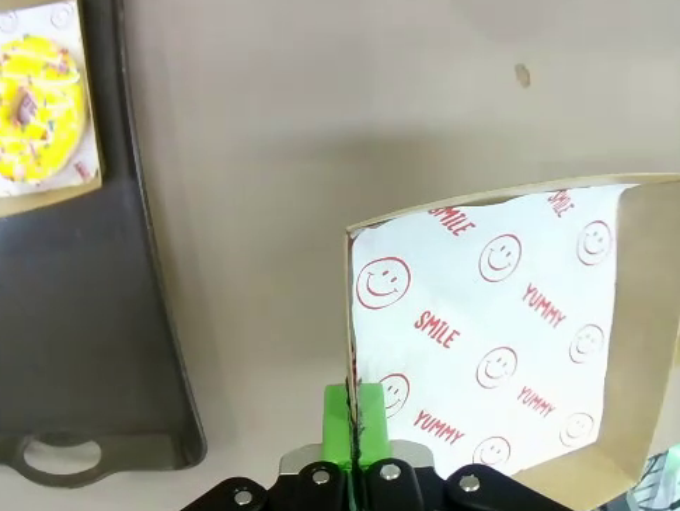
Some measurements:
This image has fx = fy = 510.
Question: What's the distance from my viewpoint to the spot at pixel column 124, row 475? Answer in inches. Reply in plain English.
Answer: In this image, the depth of the spot at pixel column 124, row 475 is roughly 15.2 in.

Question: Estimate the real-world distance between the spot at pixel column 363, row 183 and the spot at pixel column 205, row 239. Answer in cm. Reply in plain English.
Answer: The spot at pixel column 205, row 239 lies at a distance from the spot at pixel column 363, row 183 of about 11.3 cm.

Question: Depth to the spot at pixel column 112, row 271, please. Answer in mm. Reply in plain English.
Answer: Relative to the camera, the spot at pixel column 112, row 271 sits at a depth of 333 mm.

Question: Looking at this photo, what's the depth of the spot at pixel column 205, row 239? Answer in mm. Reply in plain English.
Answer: The distance between the lens and the spot at pixel column 205, row 239 is 335 mm.

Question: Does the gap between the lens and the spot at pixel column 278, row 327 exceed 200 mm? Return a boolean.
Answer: True

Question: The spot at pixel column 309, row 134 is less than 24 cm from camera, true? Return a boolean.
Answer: False

